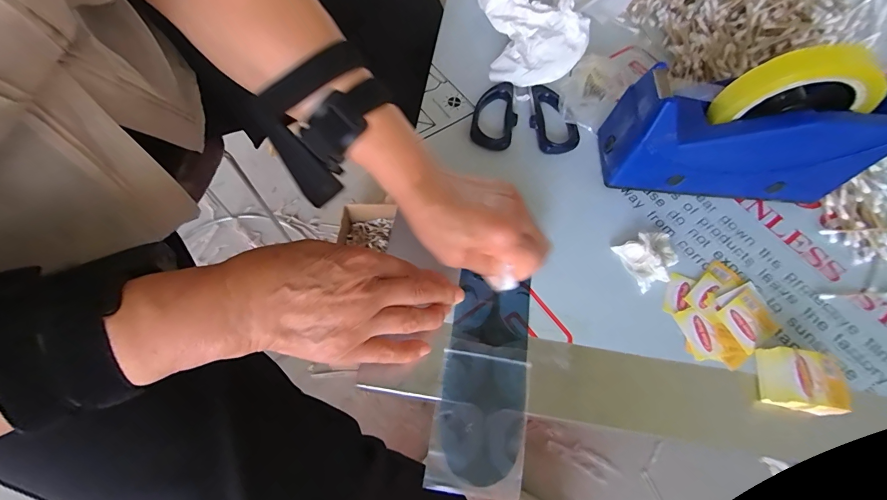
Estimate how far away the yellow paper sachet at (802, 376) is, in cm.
28.9
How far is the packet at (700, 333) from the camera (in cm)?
30.9
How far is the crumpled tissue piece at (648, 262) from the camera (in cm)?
33.3
